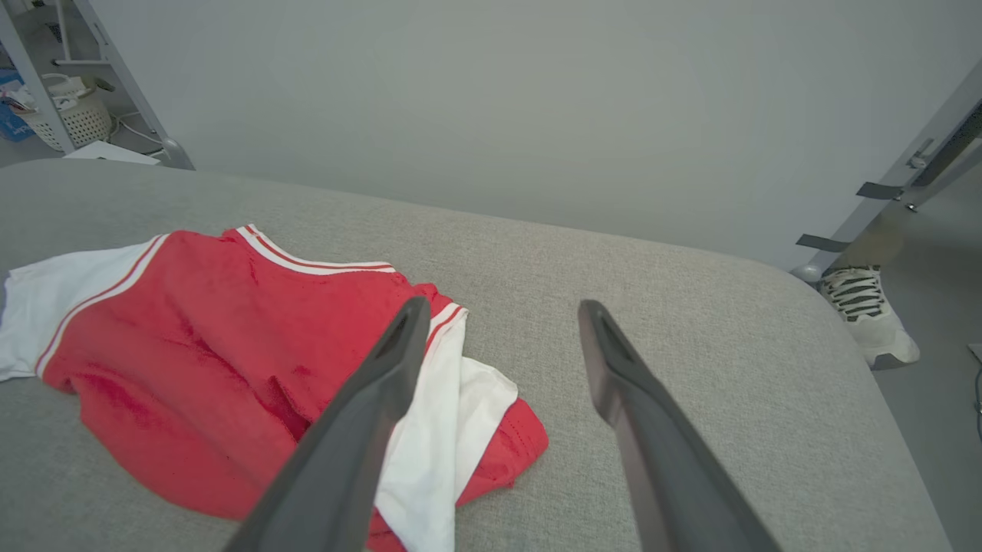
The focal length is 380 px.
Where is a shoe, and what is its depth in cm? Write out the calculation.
Position in the image: (850, 284)
Endpoints: (844, 268), (892, 366)
Span in the image = √((892 - 844)² + (366 - 268)²) = 109 px
Actual span ≈ 18.5 cm
Depth = focal length · actual span / span in the image = 380 · 18.5 / 109 = 64.5 cm
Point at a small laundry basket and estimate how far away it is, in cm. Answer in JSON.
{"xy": [87, 117], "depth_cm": 113.8}
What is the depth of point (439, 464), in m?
0.199
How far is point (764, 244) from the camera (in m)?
0.563
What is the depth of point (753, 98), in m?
0.431
